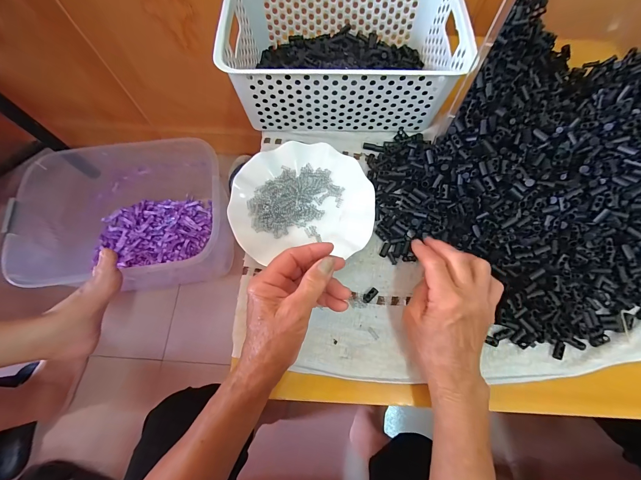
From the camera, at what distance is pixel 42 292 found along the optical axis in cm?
101.5

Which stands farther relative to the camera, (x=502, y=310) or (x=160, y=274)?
(x=160, y=274)

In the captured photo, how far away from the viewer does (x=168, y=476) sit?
0.247 m

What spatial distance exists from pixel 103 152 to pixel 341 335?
0.916 m

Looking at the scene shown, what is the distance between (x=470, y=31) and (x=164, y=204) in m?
0.865

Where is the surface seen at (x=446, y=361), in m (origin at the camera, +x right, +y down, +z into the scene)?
(0.116, 0.112, 0.260)

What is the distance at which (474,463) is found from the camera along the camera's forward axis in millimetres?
244

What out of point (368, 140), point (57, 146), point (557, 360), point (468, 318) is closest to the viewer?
point (468, 318)

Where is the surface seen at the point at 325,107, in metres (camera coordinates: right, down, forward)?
(0.007, -0.177, 0.377)

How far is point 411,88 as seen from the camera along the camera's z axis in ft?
1.134

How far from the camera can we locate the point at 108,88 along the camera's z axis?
2.840 ft

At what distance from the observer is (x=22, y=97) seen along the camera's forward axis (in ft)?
2.285

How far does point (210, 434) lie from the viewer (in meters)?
0.249

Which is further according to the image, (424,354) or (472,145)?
(472,145)

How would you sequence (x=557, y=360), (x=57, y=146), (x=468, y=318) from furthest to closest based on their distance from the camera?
(x=57, y=146)
(x=557, y=360)
(x=468, y=318)

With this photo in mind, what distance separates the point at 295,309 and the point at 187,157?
0.832m

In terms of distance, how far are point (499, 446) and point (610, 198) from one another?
2.353 ft

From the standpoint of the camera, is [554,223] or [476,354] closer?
[476,354]

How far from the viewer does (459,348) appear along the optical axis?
26.2 cm

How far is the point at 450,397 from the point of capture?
258 millimetres

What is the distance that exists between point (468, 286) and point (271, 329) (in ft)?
0.638

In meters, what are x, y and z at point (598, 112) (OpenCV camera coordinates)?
(0.333, -0.153, 0.338)

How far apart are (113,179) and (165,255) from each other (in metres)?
0.336
